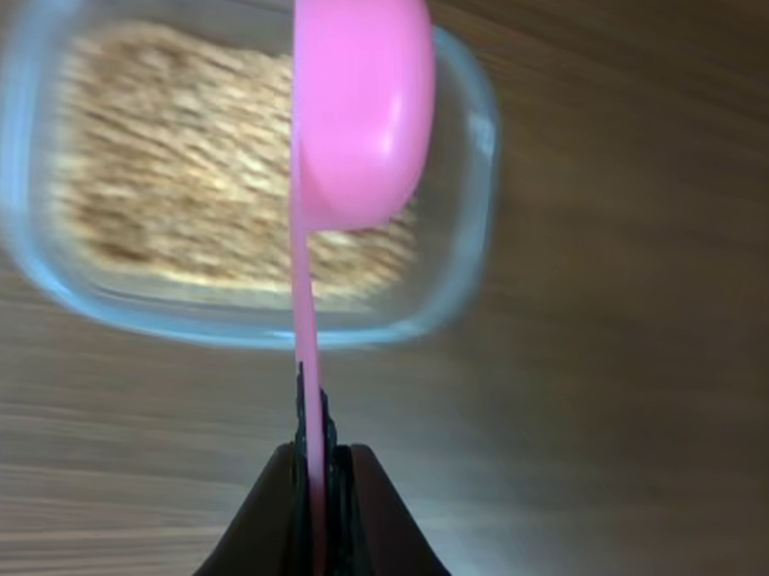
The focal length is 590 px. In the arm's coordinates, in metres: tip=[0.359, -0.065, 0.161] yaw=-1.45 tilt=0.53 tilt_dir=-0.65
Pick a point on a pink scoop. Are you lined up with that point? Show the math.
Pink scoop: at (364, 53)
Going straight down, the gripper lands at: (207, 348)
Offset right in the picture ≈ 0.013 m
Offset up in the picture ≈ 0.072 m
Picture right, in the arm's axes = (cos(yaw), sin(yaw)) = (cos(-1.45), sin(-1.45)) = (0.121, -0.993)
Picture up, in the arm's axes = (-sin(yaw), cos(yaw)) = (0.993, 0.121)
Move = offset right × picture right + offset up × picture up = 0.013 × (0.121, -0.993) + 0.072 × (0.993, 0.121) = (0.073, -0.004) m
Goal = tip + move = (0.359, -0.065) + (0.073, -0.004) = (0.432, -0.069) m
Length of the move = √(0.073² + (-0.004)²) = 0.073 m
Lined up (within 0.02 m)? 0.073 ≥ 0.02, so no
